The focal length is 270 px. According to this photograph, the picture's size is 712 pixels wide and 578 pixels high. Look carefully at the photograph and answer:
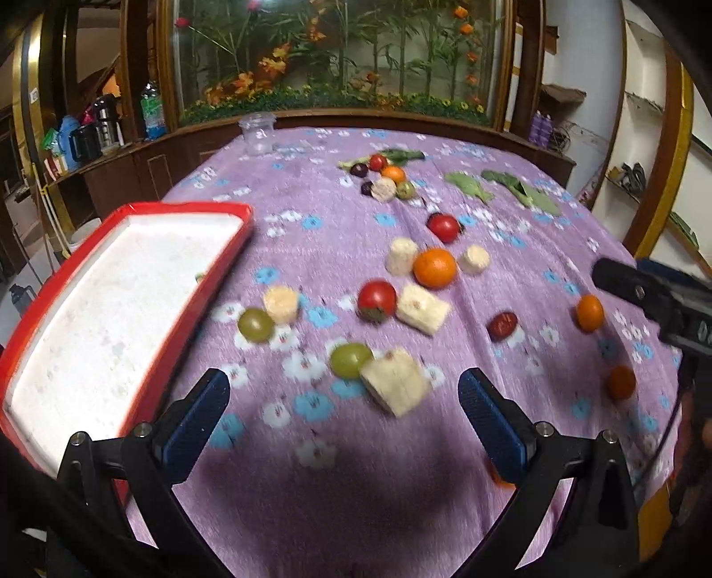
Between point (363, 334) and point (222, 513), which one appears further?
point (363, 334)

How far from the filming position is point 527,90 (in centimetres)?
103.5

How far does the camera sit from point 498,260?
26.2 cm

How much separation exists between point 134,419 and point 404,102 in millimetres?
1552

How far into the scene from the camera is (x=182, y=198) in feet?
1.154

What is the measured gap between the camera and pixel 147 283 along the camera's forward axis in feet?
0.681

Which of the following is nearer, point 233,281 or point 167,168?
point 233,281

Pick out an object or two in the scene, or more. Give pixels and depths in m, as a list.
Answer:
- white floor [111,306]: 0.183 m
- pale cut chunk [394,385]: 0.131 m
- red tomato [377,298]: 0.186 m
- green grape [349,359]: 0.157 m
- purple flowered cloth [338,444]: 0.136 m

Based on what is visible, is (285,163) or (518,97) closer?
(285,163)

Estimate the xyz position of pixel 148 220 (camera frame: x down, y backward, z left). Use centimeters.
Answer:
(-9.0, -27.7, 24.7)

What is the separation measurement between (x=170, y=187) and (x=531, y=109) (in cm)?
215.2

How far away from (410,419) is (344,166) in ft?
1.318

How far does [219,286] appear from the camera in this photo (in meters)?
0.224

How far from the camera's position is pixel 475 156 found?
0.580 m

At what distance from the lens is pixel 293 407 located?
151mm

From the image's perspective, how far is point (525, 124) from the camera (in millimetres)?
1168

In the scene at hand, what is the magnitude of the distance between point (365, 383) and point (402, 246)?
13.1 centimetres

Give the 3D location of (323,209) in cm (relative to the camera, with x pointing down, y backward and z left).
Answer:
(-10.0, -32.4, 2.3)
